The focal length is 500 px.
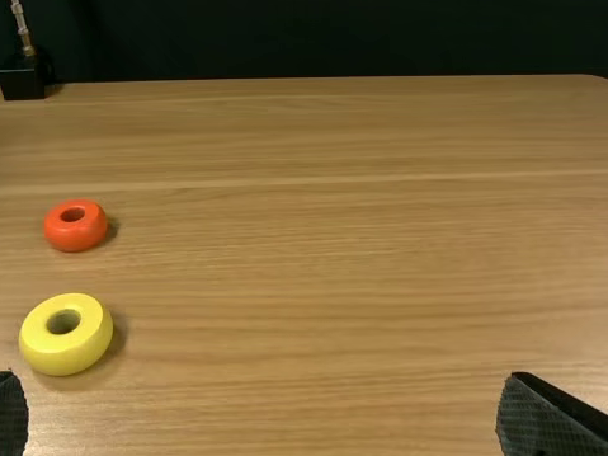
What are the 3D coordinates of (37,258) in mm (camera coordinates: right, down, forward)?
(-184, 21, 326)

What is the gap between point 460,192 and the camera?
1.367ft

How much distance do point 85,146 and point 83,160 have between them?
26 mm

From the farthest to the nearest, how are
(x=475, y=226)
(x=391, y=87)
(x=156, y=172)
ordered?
(x=391, y=87) → (x=156, y=172) → (x=475, y=226)

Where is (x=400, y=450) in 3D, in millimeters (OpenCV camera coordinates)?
(45, 105, 238)

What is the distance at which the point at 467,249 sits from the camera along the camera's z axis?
0.358 m

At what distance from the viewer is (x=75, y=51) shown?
0.649 metres

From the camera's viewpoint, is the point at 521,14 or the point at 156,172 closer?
the point at 156,172

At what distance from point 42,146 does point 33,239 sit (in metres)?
0.143

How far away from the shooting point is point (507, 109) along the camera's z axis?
54.7 centimetres

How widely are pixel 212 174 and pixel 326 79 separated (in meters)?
0.247

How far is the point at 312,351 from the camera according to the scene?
0.280 metres

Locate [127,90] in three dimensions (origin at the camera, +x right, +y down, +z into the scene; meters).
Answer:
(-0.204, -0.159, 0.553)

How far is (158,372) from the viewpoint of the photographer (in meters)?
0.262

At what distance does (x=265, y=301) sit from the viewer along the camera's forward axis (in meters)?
0.308

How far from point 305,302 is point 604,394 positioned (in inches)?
6.51

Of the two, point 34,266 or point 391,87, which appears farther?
point 391,87

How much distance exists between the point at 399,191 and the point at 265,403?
0.222 metres

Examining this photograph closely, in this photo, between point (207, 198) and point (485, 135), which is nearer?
point (207, 198)

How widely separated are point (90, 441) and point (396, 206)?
26.9 centimetres

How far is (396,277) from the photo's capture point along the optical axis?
1.090 feet

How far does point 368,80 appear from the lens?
1.960 feet

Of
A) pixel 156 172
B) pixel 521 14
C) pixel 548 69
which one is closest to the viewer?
pixel 156 172
